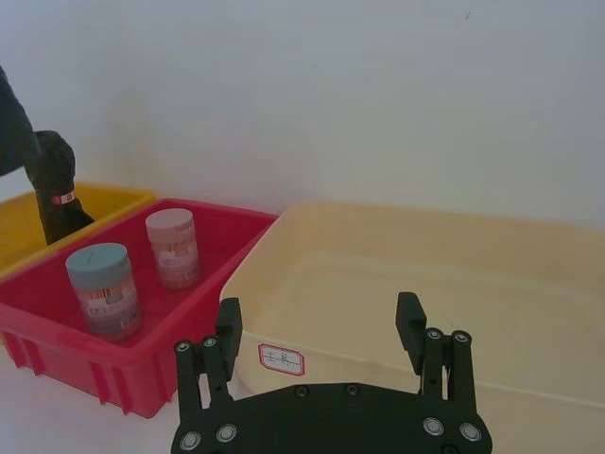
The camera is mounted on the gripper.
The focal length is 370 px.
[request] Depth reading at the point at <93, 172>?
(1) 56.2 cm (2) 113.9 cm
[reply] (1) 56.2 cm
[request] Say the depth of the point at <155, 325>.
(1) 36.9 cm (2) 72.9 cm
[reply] (1) 36.9 cm
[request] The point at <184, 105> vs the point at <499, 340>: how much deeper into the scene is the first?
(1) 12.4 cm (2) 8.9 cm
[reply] (1) 12.4 cm
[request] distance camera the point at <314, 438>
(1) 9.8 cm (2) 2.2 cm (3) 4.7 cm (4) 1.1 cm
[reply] (1) 9.8 cm
